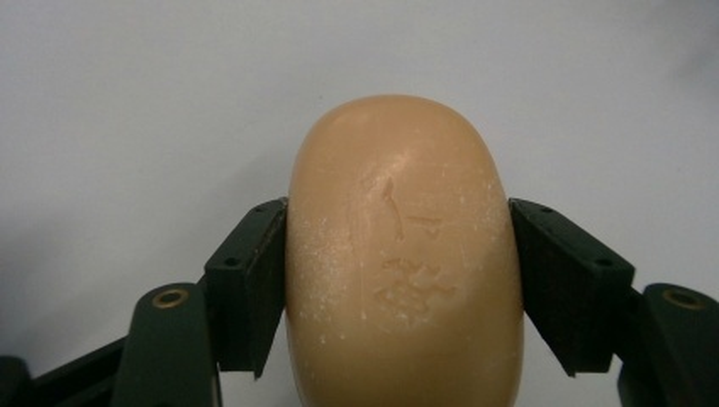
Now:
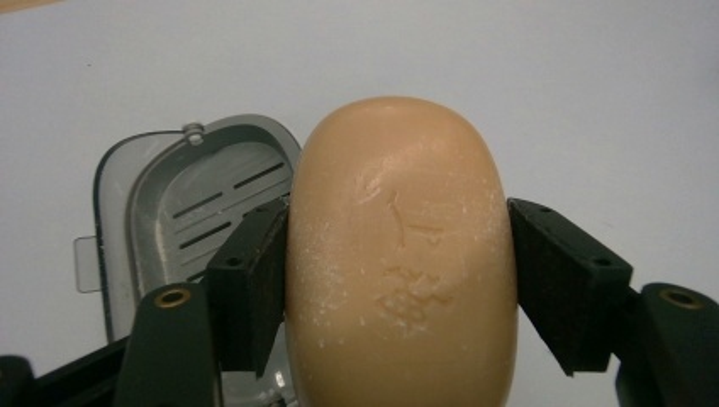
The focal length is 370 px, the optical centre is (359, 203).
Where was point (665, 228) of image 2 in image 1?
[502, 182]
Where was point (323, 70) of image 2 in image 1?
[47, 66]
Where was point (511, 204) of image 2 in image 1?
on the gripper
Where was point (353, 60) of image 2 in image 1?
[92, 43]
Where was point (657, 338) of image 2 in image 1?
on the gripper
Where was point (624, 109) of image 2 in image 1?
[453, 32]
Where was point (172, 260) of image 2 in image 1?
out of view
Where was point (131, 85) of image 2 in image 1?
out of view
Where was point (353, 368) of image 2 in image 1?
moved
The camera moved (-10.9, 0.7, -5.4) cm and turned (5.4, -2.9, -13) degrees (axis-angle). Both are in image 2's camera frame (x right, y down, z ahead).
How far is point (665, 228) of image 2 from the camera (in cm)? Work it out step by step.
In image 1: (502, 182)
Lens distortion: small
Without the rotation = (502, 182) rotated by (-5.4, 2.9, 13) degrees = (521, 252)
Parallax in x = 521 − 665 = -144 px
Pixels from centre = 521 − 359 = 162 px
Depth = (focal length × move right − pixels from centre × move ahead) ÷ parallax = (370 × (-10.9) − 162 × (-5.4)) ÷ (-144) = (-4033 − (-874.8)) ÷ (-144) = -3158.2 ÷ (-144) = 21.9 cm
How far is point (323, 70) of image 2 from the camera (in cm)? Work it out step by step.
In image 1: (47, 66)
Lens distortion: small
Without the rotation = (47, 66) rotated by (-5.4, 2.9, 13) degrees = (120, 49)
Parallax in x = 120 − 323 = -203 px
Pixels from centre = 120 − 359 = -239 px
Depth = (focal length × move right − pixels from centre × move ahead) ÷ parallax = (370 × (-10.9) − (-239) × (-5.4)) ÷ (-203) = (-4033 − 1290.6) ÷ (-203) = -5323.6 ÷ (-203) = 26.2 cm
